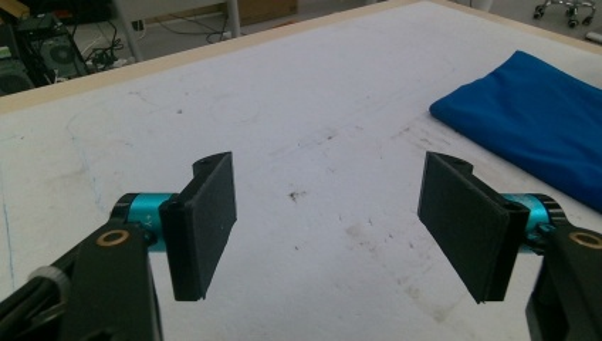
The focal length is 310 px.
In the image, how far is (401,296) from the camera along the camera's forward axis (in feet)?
0.587

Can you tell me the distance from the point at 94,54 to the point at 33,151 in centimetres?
180.3

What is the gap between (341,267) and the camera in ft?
0.625

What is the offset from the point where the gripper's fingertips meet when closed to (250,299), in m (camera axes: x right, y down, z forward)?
(-0.038, 0.066, 0.062)

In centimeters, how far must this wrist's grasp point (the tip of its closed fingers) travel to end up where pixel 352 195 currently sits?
12.3

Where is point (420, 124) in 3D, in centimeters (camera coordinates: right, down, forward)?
(11.6, -4.5, 29.8)

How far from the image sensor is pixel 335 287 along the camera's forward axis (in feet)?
0.596

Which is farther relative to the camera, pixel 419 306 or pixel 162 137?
pixel 162 137

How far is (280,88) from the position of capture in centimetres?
33.8

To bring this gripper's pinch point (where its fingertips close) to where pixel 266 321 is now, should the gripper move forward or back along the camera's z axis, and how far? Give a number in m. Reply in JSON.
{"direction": "forward", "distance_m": 0.054}

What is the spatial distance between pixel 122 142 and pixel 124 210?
22.3 cm

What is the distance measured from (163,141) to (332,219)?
0.165 meters

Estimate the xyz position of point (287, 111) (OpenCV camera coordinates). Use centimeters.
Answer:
(-1.4, -5.9, 30.8)

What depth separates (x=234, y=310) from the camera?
0.561 feet

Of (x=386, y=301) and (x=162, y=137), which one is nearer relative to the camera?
(x=386, y=301)

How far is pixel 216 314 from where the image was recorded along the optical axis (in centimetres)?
16.9

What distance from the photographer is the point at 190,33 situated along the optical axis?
2.096 m

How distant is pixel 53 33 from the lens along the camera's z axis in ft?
4.135

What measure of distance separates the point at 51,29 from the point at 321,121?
1.509 meters

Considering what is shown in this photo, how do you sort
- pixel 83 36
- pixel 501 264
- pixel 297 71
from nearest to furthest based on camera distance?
1. pixel 501 264
2. pixel 297 71
3. pixel 83 36

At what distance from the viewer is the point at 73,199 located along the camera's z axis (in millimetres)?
223

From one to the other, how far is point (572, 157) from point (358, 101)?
0.193 m

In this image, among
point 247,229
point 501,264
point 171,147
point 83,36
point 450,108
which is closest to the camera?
point 501,264

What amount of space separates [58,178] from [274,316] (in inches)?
7.91

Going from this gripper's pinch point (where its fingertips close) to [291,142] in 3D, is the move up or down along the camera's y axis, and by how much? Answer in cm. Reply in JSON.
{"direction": "up", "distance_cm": 3.2}

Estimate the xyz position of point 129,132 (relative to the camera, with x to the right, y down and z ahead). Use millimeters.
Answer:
(-156, -34, 280)
